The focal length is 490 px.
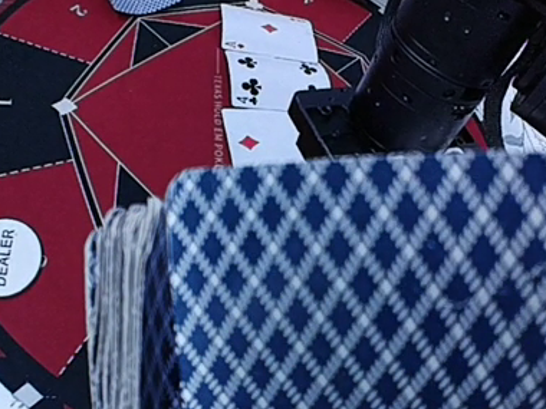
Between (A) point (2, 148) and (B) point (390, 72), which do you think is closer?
(B) point (390, 72)

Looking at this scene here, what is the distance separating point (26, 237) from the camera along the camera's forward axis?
26.2 centimetres

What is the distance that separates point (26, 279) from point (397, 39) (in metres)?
0.229

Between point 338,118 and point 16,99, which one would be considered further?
point 16,99

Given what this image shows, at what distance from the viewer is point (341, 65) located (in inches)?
16.73

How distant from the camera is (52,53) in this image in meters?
0.333

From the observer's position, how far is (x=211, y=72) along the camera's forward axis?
0.371m

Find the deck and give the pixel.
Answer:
(446, 381)

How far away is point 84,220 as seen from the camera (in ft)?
0.921

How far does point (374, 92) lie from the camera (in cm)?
22.8

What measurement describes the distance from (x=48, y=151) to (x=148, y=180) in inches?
2.76

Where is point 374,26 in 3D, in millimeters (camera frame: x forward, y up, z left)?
(476, 185, -102)

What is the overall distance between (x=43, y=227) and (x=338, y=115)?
18.0cm

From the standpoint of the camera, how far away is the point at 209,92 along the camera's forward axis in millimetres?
359

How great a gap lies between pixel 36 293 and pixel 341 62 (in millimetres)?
315

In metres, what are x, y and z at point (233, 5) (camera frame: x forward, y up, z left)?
(0.421, 0.182, 0.037)

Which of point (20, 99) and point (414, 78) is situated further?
point (20, 99)

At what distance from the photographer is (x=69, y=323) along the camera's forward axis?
24.9cm
